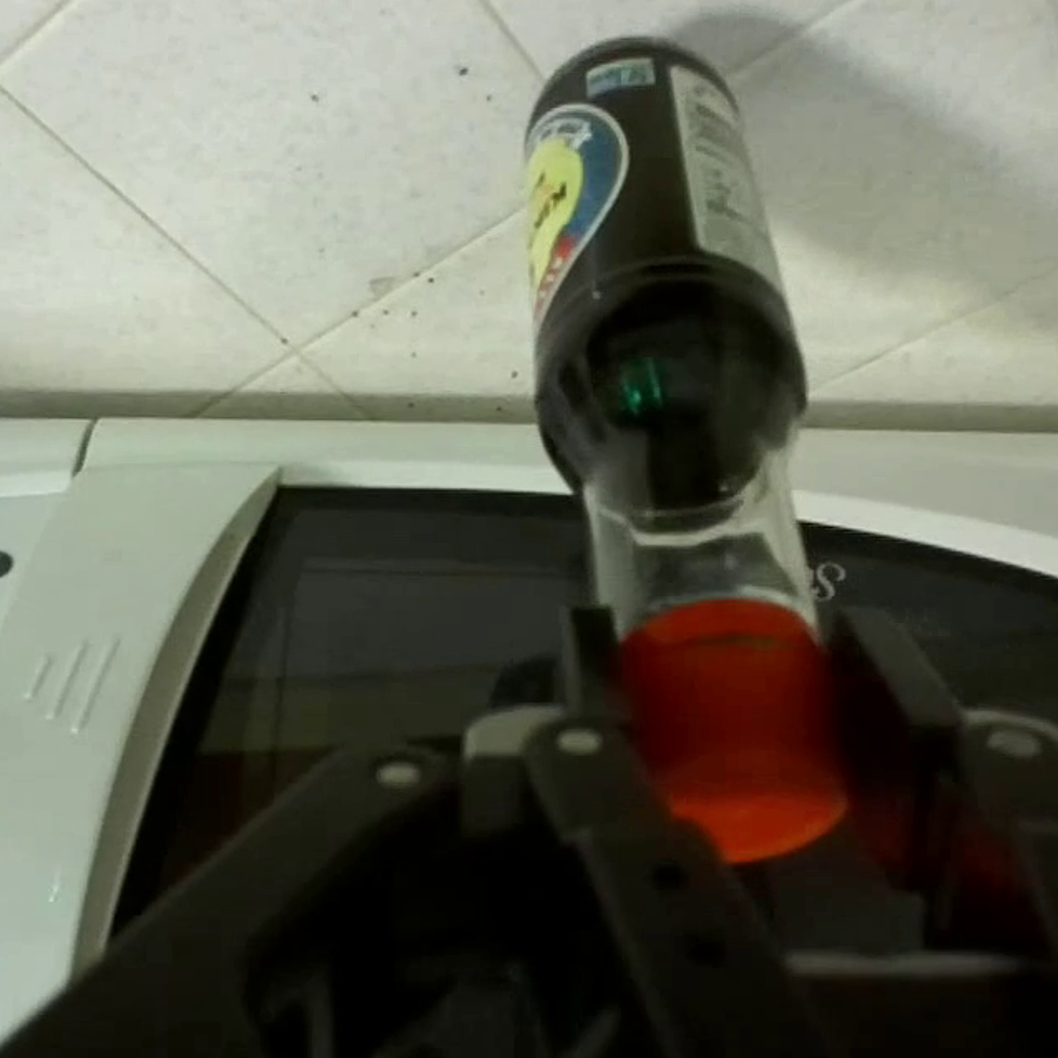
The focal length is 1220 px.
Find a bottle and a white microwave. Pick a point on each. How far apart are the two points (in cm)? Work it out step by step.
Bottle: at (660, 313), depth ≈ 20.0 cm
White microwave: at (83, 617), depth ≈ 28.9 cm
Offset in the image plane ≈ 13.6 cm
Depth offset = 28.9 - 20.0 = 8.9 cm
Total distance = sqrt(offset in the image plane^2 + depth offset^2) = sqrt(13.6^2 + 8.9^2) = 16.3 cm
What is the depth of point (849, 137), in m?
0.320
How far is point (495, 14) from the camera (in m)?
0.292
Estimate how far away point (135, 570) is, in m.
0.304
